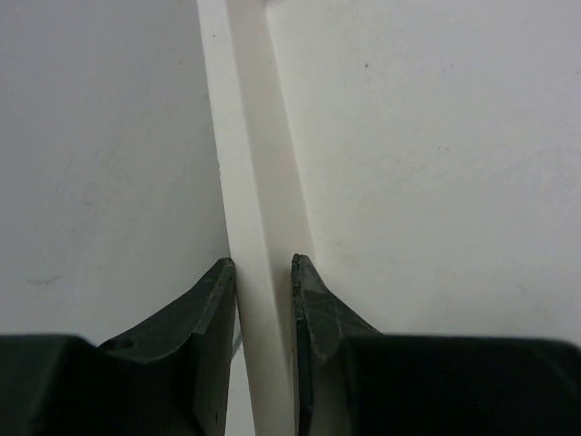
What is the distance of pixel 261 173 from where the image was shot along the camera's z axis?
0.153 m

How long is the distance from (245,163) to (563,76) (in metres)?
0.114

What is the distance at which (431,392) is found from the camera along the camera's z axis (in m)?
0.031

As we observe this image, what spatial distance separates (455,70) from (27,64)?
0.253 meters

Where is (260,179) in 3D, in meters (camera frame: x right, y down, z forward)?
(-0.011, -0.015, 0.152)

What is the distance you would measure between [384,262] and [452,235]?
27 mm

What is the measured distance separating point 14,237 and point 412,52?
0.296 meters

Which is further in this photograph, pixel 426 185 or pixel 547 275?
pixel 426 185

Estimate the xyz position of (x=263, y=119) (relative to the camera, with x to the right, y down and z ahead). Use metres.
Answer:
(-0.012, -0.041, 0.167)

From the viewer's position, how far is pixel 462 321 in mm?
141

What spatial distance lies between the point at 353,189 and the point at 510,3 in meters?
0.089

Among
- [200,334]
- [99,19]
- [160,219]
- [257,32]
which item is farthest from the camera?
[160,219]

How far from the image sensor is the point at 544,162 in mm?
139

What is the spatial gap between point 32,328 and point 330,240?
30.6 cm

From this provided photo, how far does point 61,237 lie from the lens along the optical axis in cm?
32.1

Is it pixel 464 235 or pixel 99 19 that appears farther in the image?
pixel 99 19

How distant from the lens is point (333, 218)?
169 millimetres

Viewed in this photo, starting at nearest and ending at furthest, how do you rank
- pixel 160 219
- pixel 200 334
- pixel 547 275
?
1. pixel 200 334
2. pixel 547 275
3. pixel 160 219

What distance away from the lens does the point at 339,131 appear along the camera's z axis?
6.90 inches

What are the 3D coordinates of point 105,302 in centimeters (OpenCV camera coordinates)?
(-18.1, 8.2, 38.5)

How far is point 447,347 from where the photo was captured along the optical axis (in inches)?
1.31

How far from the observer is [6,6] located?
0.229 m
